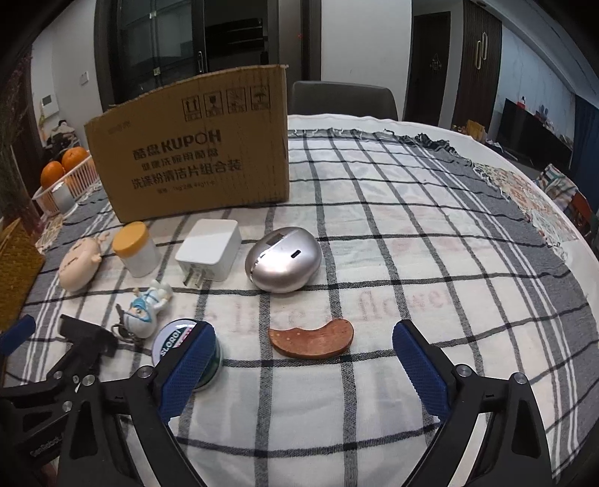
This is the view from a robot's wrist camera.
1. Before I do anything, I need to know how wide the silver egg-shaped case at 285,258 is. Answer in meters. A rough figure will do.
0.06 m
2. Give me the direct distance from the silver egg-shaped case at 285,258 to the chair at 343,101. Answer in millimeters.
697 mm
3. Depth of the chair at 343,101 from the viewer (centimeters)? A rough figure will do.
62 cm
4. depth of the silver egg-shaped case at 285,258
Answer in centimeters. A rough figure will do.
16 cm
